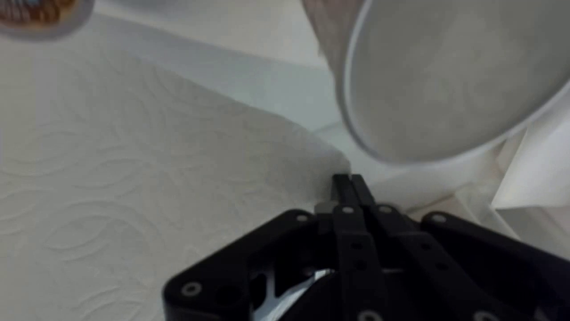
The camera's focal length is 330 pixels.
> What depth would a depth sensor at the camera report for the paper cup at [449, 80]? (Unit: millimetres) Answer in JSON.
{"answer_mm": 123}
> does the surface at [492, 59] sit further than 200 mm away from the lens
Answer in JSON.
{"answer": false}
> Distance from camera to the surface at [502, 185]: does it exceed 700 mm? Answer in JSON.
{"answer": false}
